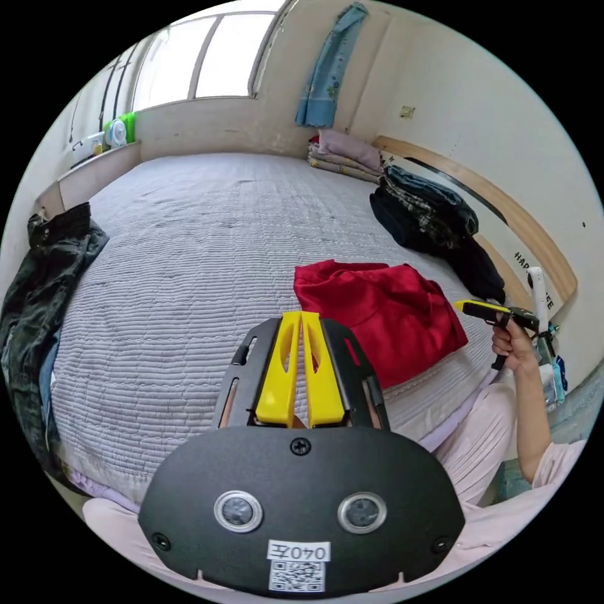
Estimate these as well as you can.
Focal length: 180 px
the spot at pixel x=354, y=242 depth from viewpoint ... 0.613 m
line length the spot at pixel x=374, y=274 to the spot at pixel x=291, y=270 ... 0.195 m
the spot at pixel x=168, y=382 distance from viewpoint ... 0.211 m
the spot at pixel x=285, y=150 depth ... 1.627 m
est. distance the spot at pixel x=376, y=212 to the spot at pixel x=168, y=382 ... 1.105 m
depth at the spot at pixel x=302, y=158 ... 1.716 m
the spot at pixel x=374, y=274 distance from viewpoint ... 0.373 m
